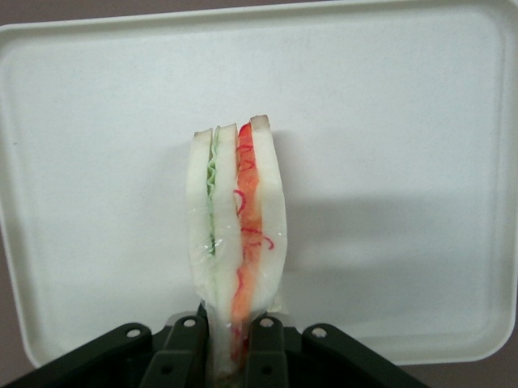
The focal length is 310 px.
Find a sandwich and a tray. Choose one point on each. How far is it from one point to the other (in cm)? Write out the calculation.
Sandwich: pixel (235, 218), depth ≈ 13.4 cm
Tray: pixel (405, 120), depth ≈ 22.4 cm
Difference in the image plane ≈ 13.1 cm
Depth difference = 22.4 - 13.4 = 9.0 cm
Distance = sqrt(difference in the image plane^2 + depth difference^2) = sqrt(13.1^2 + 9.0^2) = 15.9 cm
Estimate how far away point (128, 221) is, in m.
0.24
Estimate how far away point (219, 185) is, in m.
0.14
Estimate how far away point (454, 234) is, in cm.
23.6
